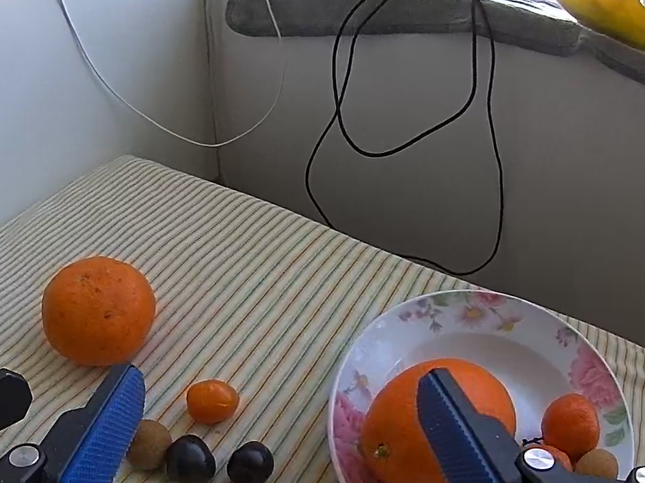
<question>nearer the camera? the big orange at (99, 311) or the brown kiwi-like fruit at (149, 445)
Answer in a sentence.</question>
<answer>Of the big orange at (99, 311) and the brown kiwi-like fruit at (149, 445), nearest the camera position is the brown kiwi-like fruit.</answer>
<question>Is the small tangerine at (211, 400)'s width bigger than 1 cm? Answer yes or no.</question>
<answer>yes</answer>
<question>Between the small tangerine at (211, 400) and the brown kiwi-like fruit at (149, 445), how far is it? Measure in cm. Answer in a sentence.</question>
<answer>The Euclidean distance from the brown kiwi-like fruit at (149, 445) to the small tangerine at (211, 400) measures 4.1 cm.</answer>
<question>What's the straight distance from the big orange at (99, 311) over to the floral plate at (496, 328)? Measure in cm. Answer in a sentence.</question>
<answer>Going straight from the big orange at (99, 311) to the floral plate at (496, 328) covers 24.0 cm.</answer>
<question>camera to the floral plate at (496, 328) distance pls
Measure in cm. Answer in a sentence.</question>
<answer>The floral plate at (496, 328) appears at a camera distance of 23.9 cm.</answer>
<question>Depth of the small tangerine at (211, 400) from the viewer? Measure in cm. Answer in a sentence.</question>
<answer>The range from the camera to the small tangerine at (211, 400) is 21.5 cm.</answer>
